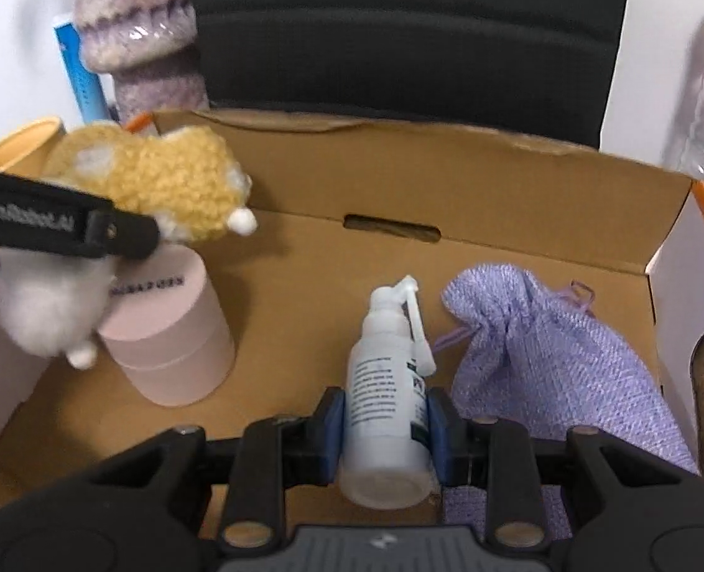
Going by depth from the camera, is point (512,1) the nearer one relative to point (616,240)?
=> Yep.
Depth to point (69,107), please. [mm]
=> Somewhere near 538 millimeters.
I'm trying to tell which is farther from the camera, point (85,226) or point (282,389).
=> Point (282,389) is farther.
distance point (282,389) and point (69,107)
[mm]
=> Straight line: 589 millimeters.
